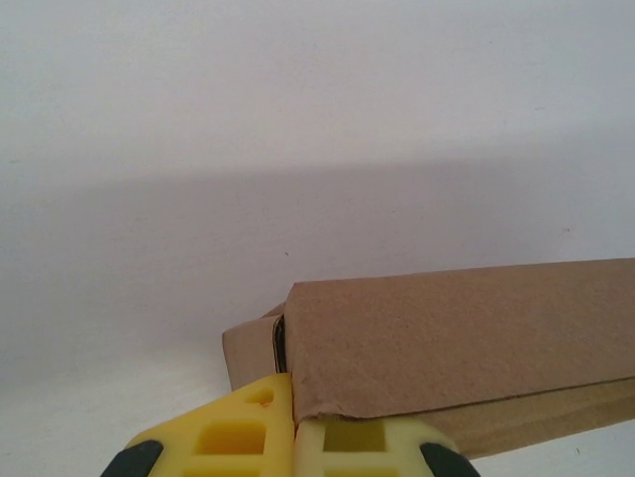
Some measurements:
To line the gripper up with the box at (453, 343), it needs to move 3.4 cm to the right.
